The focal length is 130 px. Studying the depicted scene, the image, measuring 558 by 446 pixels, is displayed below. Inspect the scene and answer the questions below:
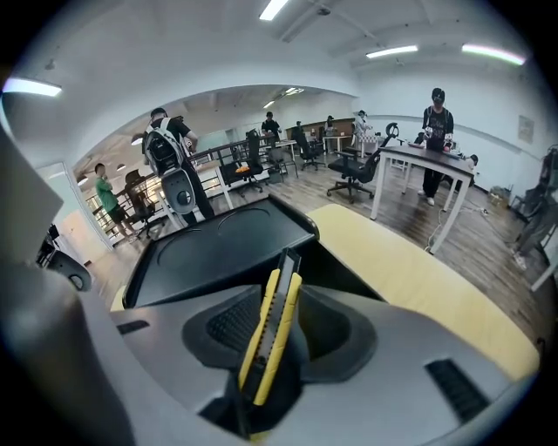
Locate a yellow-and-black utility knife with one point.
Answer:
[271, 335]

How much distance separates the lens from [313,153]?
9.373ft

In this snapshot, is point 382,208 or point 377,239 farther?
point 382,208

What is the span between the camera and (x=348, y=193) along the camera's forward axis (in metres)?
1.849

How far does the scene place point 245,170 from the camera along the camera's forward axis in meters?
2.197

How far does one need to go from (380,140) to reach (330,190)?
3436 millimetres

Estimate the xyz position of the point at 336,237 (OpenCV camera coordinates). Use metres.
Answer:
(0.112, 0.032, 0.247)

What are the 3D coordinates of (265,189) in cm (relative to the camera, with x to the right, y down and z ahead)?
(-26.7, -61.9, 251.1)

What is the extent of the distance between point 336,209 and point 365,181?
1.565 metres

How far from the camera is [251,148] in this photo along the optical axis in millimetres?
2155

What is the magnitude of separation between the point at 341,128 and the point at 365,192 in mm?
3896

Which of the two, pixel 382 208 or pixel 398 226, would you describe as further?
pixel 382 208

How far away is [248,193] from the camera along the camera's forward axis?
8.153 ft

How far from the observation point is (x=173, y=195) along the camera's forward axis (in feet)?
3.497

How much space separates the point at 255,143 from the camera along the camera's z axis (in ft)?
6.912

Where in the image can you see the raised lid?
(219, 248)

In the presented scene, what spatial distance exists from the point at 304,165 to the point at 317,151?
579 mm

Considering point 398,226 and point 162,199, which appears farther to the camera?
point 162,199

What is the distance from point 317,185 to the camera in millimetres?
2232
